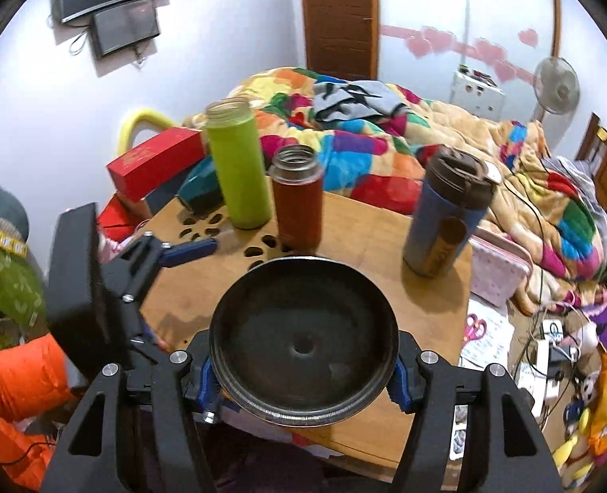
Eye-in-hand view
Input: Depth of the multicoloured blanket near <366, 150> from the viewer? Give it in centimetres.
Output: Approximately 55.5 centimeters
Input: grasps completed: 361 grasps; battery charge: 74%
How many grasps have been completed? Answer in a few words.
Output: 361 grasps
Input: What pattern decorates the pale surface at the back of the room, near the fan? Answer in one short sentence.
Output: It has a pink band with pink hearts.
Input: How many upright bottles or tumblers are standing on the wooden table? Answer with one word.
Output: Three
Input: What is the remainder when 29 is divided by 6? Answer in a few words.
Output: 5
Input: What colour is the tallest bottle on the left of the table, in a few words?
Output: Lime green
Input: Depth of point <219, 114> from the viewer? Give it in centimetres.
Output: Approximately 23.9 centimeters
